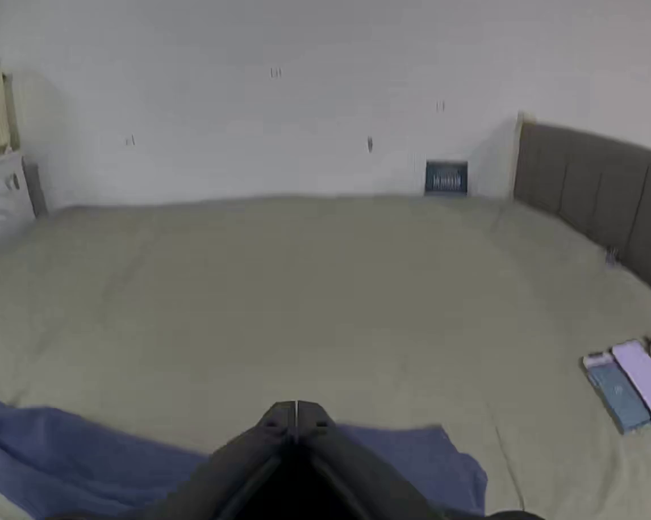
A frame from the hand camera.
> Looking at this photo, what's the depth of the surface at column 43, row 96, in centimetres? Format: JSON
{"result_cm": 98}
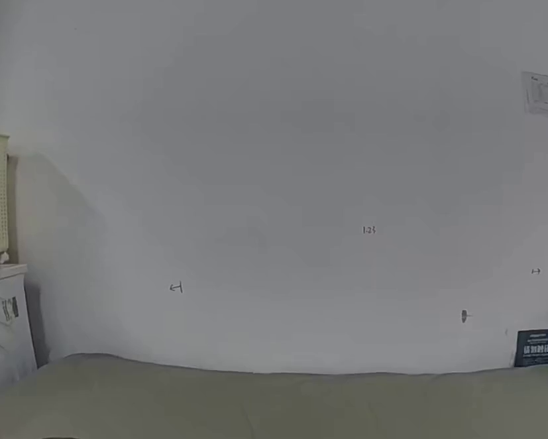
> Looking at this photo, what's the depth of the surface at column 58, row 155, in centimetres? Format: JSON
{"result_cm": 130}
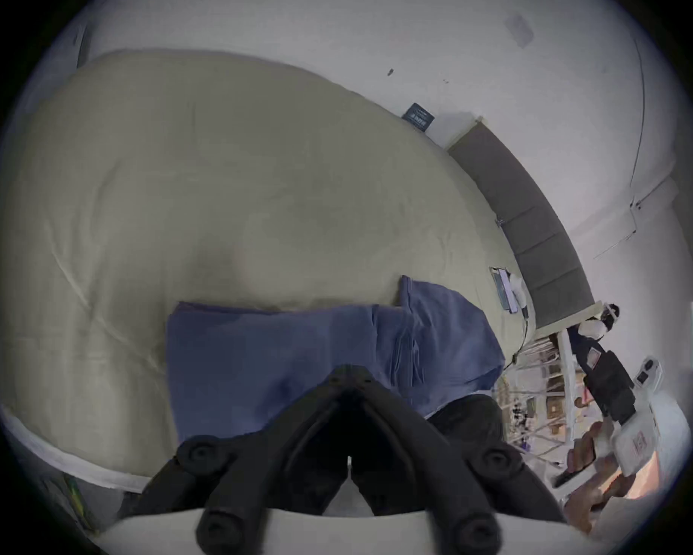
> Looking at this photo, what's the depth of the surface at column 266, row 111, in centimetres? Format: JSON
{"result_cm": 31}
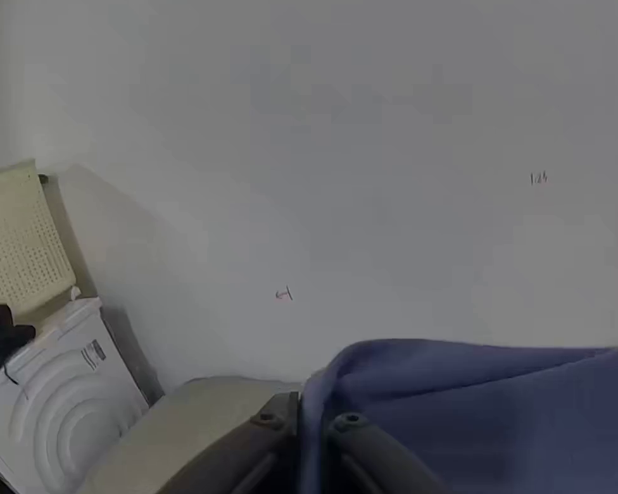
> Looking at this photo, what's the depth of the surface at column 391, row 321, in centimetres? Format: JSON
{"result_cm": 85}
